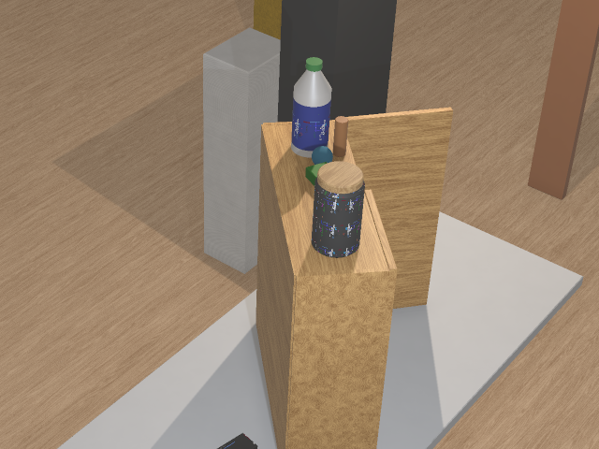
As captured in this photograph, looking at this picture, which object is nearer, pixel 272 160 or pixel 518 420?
pixel 272 160

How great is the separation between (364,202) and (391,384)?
1.741ft

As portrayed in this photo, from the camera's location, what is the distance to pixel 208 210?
4160 mm

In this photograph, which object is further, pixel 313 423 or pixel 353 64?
pixel 353 64

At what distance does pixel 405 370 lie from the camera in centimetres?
261.8

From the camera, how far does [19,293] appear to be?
4.08 metres

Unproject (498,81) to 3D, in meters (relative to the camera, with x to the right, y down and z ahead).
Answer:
(0.854, -0.613, 5.309)

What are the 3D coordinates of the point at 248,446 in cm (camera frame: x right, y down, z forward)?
(-9.8, 42.9, 238.4)

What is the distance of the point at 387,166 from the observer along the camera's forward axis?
252.3 centimetres

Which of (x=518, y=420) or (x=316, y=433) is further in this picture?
(x=518, y=420)

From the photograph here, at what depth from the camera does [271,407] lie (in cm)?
248.6

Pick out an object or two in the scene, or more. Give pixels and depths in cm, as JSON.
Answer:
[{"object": "jar", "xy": [338, 210], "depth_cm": 201.7}, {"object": "ball", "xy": [322, 155], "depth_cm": 227.0}]

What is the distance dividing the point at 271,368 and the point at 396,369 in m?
0.31

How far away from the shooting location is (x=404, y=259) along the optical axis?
2690 millimetres

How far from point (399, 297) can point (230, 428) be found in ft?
1.71

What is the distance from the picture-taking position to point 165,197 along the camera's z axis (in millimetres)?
4537

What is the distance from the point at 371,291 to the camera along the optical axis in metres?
2.08

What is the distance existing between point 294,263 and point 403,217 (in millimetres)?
599
